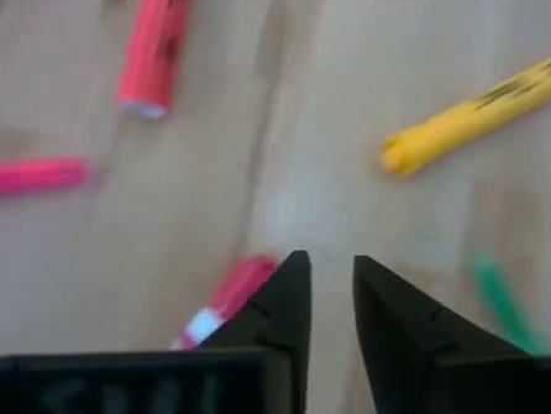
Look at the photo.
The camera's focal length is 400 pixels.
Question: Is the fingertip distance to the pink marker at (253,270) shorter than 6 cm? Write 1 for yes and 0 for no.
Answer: 1

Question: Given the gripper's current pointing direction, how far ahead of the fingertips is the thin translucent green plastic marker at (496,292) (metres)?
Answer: Approximately 0.056 m.

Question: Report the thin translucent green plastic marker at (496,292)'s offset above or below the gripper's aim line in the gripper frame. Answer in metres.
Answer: 0.043 m down.

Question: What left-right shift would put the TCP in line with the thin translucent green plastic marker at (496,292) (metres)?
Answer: 0.077 m to the right.

